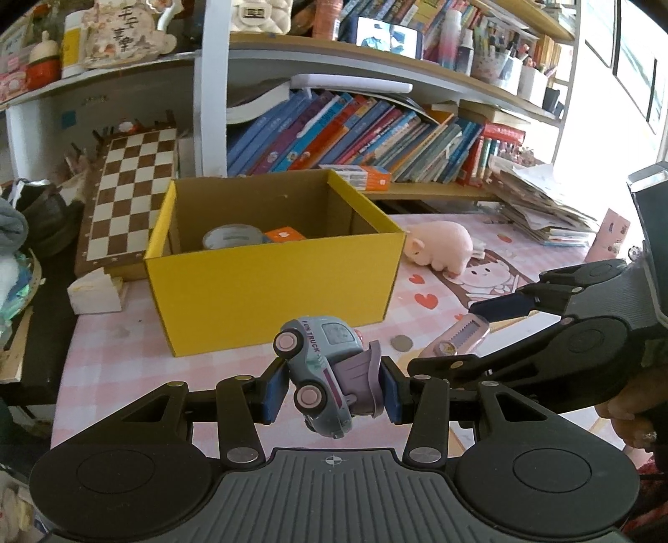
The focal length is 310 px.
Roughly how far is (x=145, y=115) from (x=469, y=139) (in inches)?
32.16

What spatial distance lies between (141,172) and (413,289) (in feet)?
1.475

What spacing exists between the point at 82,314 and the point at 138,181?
21.4 cm

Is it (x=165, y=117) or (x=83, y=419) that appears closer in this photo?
(x=83, y=419)

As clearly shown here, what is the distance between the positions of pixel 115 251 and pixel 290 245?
0.265 meters

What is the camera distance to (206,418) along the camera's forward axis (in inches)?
3.41

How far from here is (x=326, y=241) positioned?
0.876ft

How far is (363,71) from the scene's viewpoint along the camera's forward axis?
62.3cm

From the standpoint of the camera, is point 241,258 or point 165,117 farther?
point 165,117

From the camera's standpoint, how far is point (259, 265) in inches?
10.17

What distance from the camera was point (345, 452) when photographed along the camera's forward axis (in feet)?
0.204

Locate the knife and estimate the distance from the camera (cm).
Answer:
(457, 341), 20.3 cm

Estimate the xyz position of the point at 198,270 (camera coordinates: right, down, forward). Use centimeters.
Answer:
(-11.2, -1.4, 23.9)

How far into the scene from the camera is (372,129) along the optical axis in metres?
0.596

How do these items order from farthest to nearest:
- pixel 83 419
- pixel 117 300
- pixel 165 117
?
pixel 165 117 > pixel 117 300 > pixel 83 419

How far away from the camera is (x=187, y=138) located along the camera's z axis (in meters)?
0.466

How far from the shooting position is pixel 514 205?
2.164 ft

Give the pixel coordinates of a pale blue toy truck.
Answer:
(323,368)

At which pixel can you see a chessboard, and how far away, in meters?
(133,196), 0.373 meters

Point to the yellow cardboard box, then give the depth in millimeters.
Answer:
[272,287], 277 millimeters

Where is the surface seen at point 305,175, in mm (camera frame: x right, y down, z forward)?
(-44, -166, 437)
